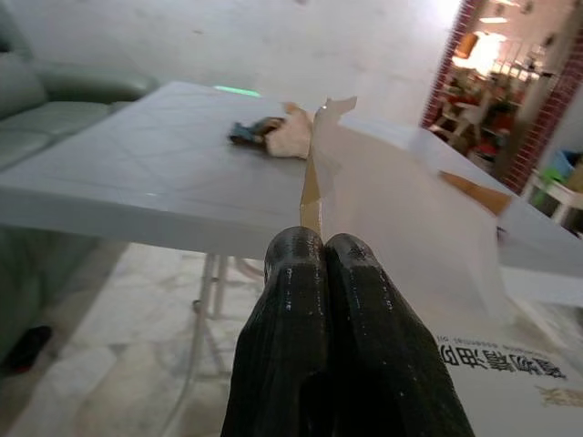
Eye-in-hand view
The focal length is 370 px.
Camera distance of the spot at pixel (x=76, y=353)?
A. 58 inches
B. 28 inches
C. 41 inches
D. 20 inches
C
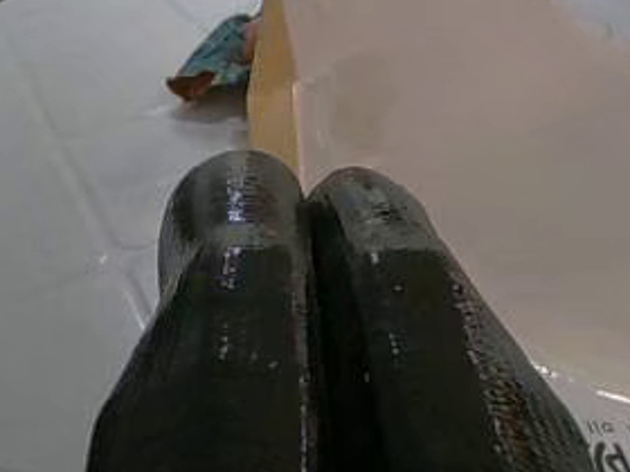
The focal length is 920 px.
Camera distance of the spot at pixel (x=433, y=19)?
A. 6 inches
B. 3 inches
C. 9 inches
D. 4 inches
A
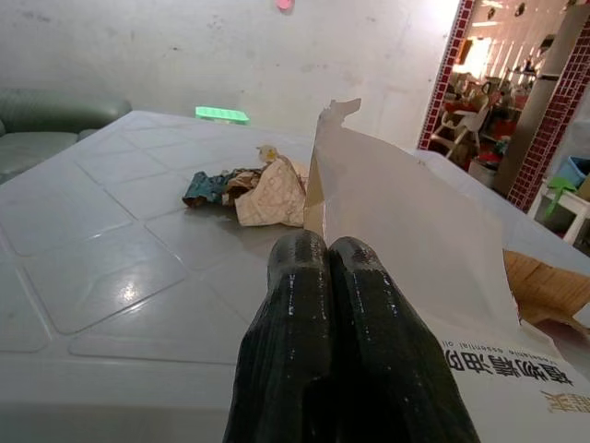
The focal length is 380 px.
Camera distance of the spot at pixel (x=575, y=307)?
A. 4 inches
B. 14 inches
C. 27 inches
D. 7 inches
B
